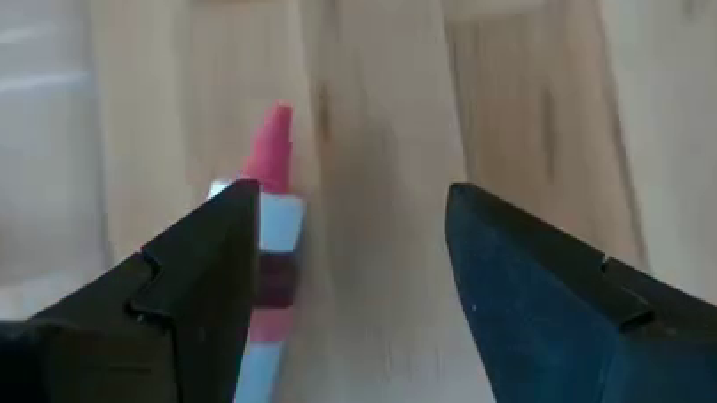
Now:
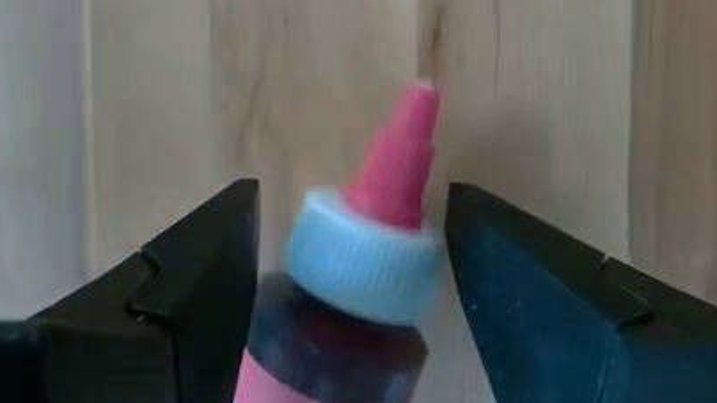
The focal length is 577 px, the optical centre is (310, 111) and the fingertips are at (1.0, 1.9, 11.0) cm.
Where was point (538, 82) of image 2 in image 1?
[396, 139]
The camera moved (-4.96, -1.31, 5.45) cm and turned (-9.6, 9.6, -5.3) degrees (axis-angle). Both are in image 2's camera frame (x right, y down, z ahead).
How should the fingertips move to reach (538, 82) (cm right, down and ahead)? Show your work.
Same point in image 1: (396, 139)
Lens distortion: small
Corrected for the turn = (396, 139) rotated by (9.6, -9.6, 5.3) degrees = (300, 45)
Disparity in x = 300 − 538 = -238 px
Pixels from centre = 300 − 310 = -10 px
Depth = (focal length × move right − pixels from centre × move ahead) ÷ disparity = (577 × (-4.96) − (-10) × 5.45) ÷ (-238) = (-2861.92 − (-54.5)) ÷ (-238) = -2807.42 ÷ (-238) = 11.8 cm
Right of the camera = (x − centre x) × depth ÷ focal length = (538 − 310) × 11.8 ÷ 577 = 4.7 cm
Down from the camera = (y − centre y) × depth ÷ focal length = (82 − 111) × 11.8 ÷ 577 = -0.6 cm
From the fingertips = (right, down, depth) − fingertips = (4.7, -0.6, 11.8) − (1.0, 1.9, 11.0) = (3.7, -2.5, 0.8) cm
Between the fingers? no
